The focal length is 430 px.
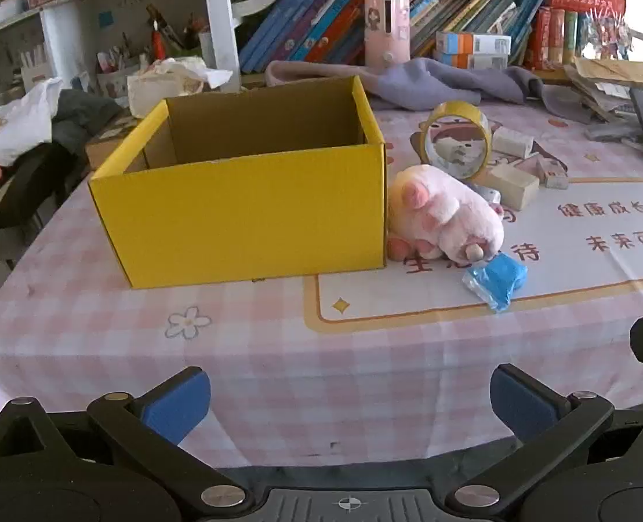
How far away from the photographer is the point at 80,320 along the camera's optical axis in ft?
1.173

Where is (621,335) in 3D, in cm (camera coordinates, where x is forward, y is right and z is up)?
(31.0, 26.4, -6.6)

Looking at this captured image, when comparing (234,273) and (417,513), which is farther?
(234,273)

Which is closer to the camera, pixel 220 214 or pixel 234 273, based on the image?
pixel 220 214

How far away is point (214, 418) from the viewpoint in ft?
1.211

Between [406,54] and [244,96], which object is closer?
[244,96]

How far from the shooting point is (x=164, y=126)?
18.74 inches

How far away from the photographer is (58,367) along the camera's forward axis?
1.089 ft

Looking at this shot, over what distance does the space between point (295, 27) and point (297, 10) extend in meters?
0.037

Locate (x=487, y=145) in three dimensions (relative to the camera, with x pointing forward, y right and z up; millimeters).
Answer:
(449, 186, 132)

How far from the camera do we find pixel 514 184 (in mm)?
428

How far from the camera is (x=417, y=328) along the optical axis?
322mm

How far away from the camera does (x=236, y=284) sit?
1.247 ft

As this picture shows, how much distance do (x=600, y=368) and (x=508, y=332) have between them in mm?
127

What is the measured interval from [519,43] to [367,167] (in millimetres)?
717

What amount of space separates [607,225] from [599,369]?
17.1cm

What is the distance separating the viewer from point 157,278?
376 mm

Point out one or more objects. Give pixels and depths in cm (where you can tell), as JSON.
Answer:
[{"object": "open yellow cardboard box", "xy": [240, 196], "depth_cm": 32.6}, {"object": "beige block", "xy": [513, 187], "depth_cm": 43.1}, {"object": "yellow tape roll", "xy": [458, 143]}, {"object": "pink plush pig", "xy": [443, 216], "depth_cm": 33.9}, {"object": "blue packet", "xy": [496, 280], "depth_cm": 33.0}]
